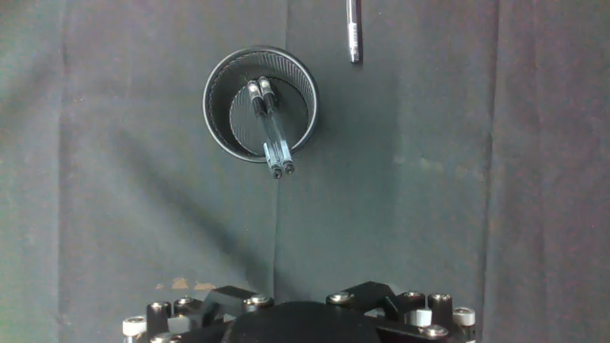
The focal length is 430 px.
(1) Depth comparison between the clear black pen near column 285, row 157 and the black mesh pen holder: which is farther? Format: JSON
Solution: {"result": "black mesh pen holder"}
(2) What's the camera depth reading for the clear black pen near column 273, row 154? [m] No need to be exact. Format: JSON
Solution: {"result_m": 0.31}
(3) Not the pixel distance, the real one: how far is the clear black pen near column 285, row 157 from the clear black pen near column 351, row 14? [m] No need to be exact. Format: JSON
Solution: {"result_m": 0.19}
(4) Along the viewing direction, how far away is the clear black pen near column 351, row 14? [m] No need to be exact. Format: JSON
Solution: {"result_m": 0.42}
